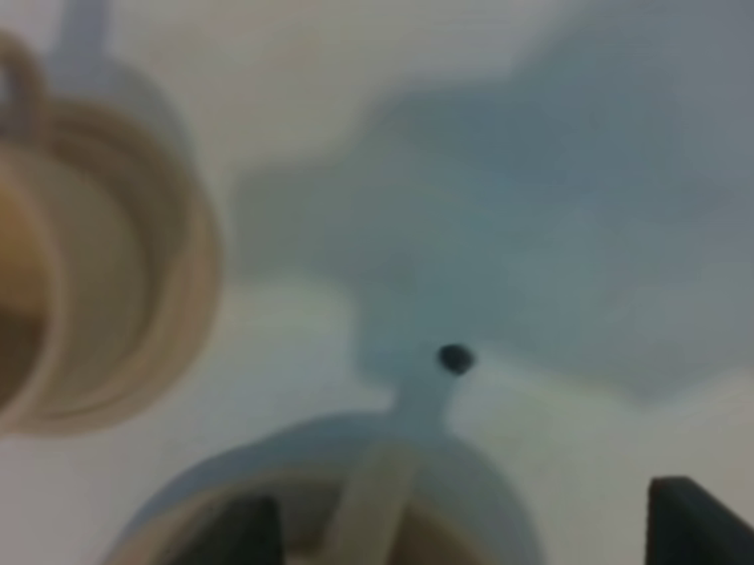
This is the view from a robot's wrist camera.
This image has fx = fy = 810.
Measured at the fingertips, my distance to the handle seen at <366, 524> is 5.1cm.
